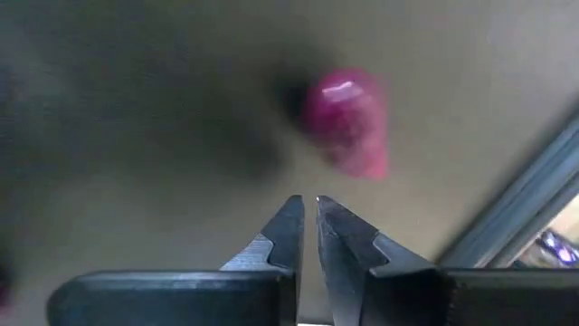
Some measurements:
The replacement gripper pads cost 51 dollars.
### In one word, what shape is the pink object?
Teardrop

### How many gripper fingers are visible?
Two gripper fingers are visible.

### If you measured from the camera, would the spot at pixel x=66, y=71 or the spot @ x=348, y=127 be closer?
Looks like the spot at pixel x=66, y=71.

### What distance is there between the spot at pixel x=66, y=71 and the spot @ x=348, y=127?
It comes to 7.9 cm.

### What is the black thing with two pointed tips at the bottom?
A robot gripper

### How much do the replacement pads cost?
The replacement pads cost 51 dollars.

